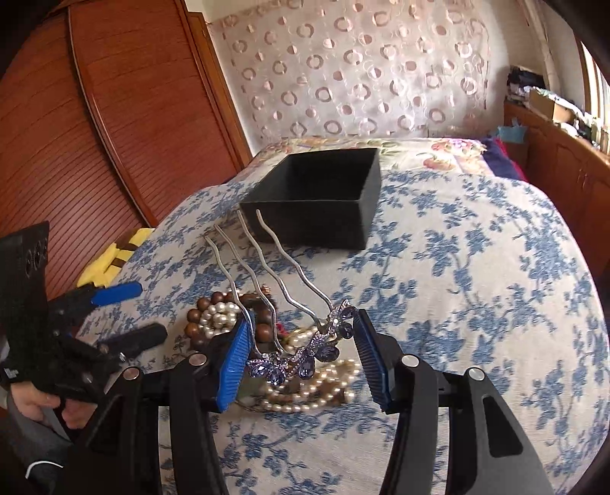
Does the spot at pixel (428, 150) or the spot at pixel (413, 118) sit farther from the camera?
spot at pixel (413, 118)
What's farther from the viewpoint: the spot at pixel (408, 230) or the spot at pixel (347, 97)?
spot at pixel (347, 97)
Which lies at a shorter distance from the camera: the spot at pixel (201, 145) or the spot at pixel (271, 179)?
spot at pixel (271, 179)
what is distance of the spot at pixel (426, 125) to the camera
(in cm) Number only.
156.0
